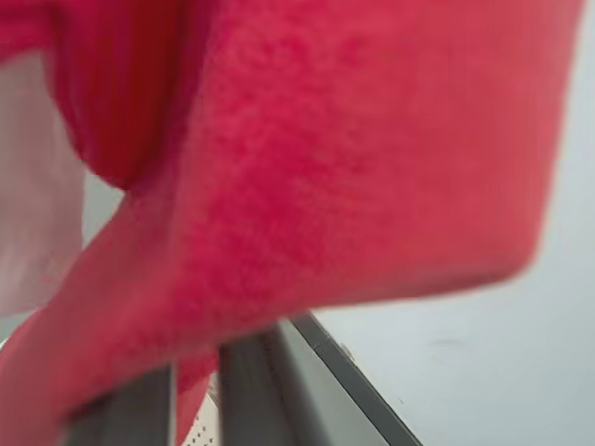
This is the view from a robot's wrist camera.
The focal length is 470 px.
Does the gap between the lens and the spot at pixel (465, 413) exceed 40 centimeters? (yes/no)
yes
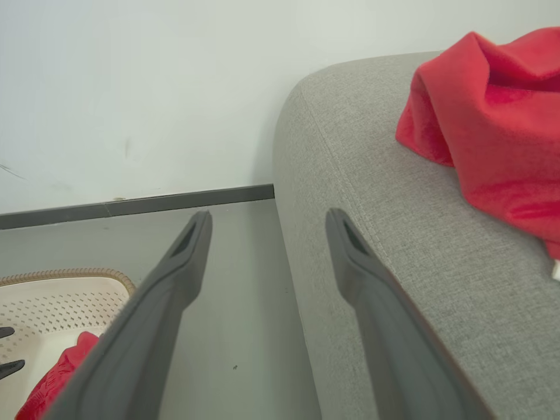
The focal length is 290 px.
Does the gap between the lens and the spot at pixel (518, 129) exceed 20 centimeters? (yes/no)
no
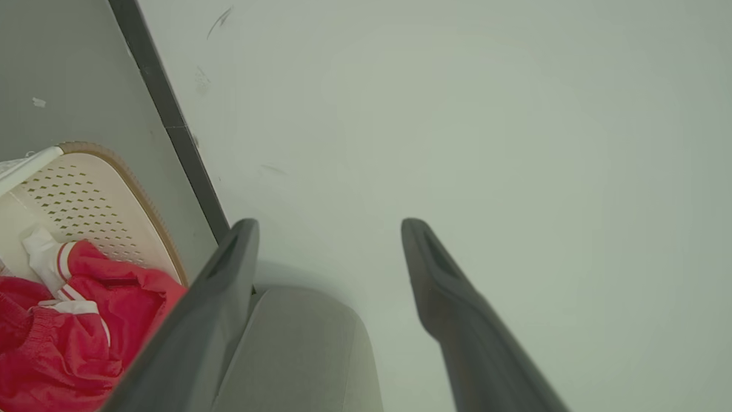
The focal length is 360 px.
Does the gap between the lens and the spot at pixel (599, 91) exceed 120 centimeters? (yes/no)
no
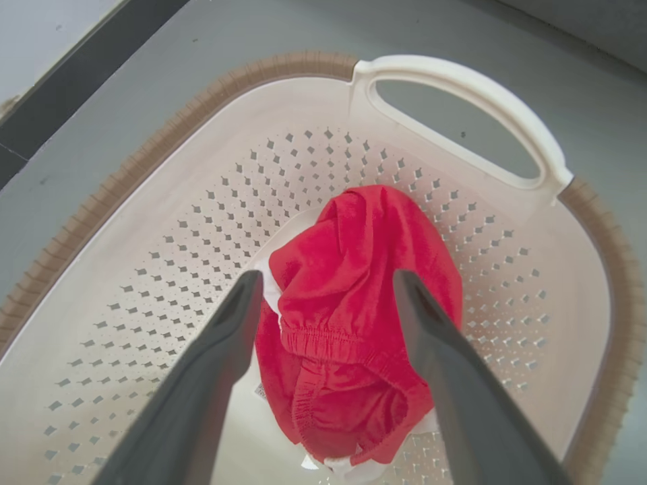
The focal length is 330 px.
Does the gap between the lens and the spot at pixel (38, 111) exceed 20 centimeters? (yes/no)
yes
